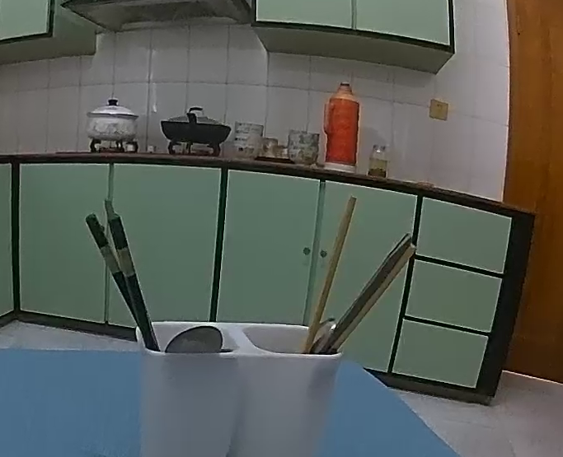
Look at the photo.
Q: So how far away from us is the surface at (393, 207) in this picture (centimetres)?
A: The camera is 180.2 cm from the surface at (393, 207).
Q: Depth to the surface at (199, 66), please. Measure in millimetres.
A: Looks like 2354 mm.
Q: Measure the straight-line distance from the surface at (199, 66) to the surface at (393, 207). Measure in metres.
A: Roughly 1.173 m.
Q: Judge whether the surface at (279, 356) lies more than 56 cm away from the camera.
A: no
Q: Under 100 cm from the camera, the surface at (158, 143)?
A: no
